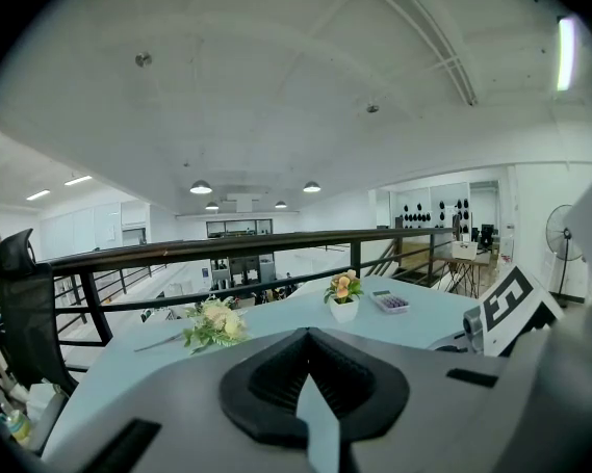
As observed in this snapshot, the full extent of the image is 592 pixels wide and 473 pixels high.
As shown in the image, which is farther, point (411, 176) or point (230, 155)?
point (230, 155)

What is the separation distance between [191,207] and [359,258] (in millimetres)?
6515

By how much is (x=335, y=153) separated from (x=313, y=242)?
15.061ft

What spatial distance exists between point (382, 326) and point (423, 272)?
11.573 feet

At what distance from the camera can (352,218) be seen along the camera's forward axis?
4.895m

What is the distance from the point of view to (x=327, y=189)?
5.331 m

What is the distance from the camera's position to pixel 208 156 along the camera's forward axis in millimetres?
3756

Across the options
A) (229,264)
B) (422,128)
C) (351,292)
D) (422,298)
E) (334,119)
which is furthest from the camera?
(229,264)

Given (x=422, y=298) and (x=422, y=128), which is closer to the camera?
(x=422, y=298)

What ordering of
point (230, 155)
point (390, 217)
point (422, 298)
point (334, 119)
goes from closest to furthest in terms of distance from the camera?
point (422, 298), point (334, 119), point (230, 155), point (390, 217)

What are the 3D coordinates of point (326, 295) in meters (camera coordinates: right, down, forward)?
(0.088, 0.175, 0.438)

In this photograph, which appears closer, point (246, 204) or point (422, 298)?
point (422, 298)

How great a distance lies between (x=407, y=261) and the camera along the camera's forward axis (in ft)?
10.930

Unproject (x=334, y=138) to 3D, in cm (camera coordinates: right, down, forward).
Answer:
(97.5, -258.0, 372.9)

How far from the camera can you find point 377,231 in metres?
0.982

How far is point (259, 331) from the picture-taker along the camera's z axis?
1.277ft

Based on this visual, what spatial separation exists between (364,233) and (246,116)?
3393 millimetres

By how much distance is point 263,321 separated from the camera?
1.435ft

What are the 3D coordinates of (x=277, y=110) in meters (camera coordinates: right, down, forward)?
(-0.398, -2.540, 2.735)

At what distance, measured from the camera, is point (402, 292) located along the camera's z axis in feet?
1.806

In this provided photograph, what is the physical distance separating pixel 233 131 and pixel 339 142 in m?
2.697

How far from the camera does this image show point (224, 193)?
5.778 m

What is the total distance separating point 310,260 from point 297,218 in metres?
2.219
